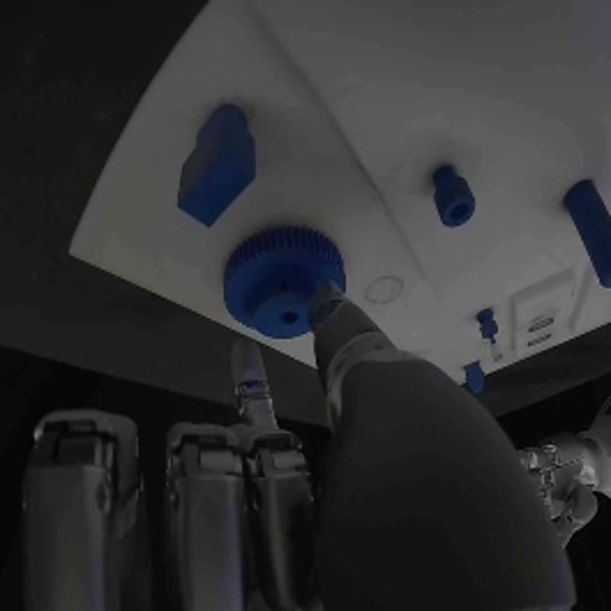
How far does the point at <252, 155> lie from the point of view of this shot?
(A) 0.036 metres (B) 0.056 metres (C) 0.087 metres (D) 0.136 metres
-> C
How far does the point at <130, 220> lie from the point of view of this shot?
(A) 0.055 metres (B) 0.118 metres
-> B
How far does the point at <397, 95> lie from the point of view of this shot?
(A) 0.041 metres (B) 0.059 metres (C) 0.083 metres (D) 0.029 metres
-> C
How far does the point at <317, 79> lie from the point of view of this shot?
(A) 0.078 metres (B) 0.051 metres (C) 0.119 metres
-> A
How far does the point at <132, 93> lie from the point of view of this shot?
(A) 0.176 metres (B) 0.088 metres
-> B
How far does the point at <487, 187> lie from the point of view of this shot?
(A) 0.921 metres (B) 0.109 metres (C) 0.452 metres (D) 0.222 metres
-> B
